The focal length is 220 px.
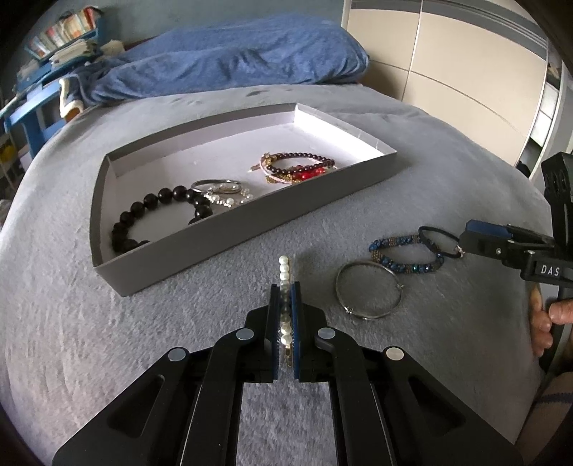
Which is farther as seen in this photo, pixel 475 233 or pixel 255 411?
pixel 475 233

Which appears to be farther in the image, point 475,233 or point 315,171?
point 315,171

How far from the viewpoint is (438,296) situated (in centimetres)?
13.2

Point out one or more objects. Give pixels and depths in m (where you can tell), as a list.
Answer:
- pearl-studded gold hair clip (284, 272): 0.126 m
- rumpled blue blanket (229, 60): 0.649 m
- shallow grey cardboard tray (222, 235): 0.137 m
- black round-bead bracelet (157, 214)
- grey plush bedspread (429, 161): 0.301 m

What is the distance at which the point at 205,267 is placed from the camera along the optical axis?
0.141 meters

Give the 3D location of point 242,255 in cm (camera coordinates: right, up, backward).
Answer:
(-3.0, -1.3, -15.0)

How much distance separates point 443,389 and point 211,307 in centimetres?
12.3

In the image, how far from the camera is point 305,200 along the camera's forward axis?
0.547 feet

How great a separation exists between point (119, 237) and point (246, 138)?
0.208m

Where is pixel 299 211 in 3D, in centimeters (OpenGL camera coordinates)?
(1.0, 2.0, -17.1)

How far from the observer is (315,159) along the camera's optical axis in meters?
0.240

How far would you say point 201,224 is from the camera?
0.391ft

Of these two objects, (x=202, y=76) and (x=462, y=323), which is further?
(x=202, y=76)

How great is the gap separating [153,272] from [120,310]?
0.128ft

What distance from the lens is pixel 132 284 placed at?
0.113 metres

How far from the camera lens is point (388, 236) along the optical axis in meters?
0.174

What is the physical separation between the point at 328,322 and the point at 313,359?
0.175ft

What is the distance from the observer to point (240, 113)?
0.270 m
